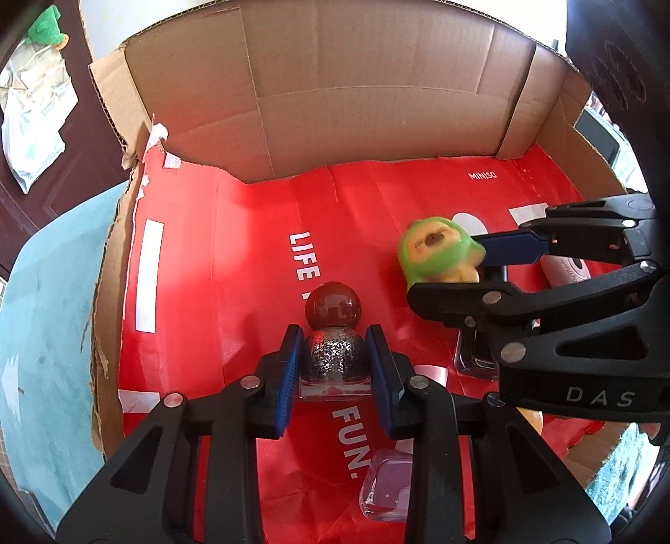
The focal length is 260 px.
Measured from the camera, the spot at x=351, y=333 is 108 mm away.
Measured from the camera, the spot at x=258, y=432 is 63 mm away.
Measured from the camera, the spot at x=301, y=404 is 110 mm away.
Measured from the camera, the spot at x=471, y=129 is 174 mm away.
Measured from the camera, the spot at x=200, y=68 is 94 mm away.
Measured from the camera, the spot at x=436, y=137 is 179 mm away.
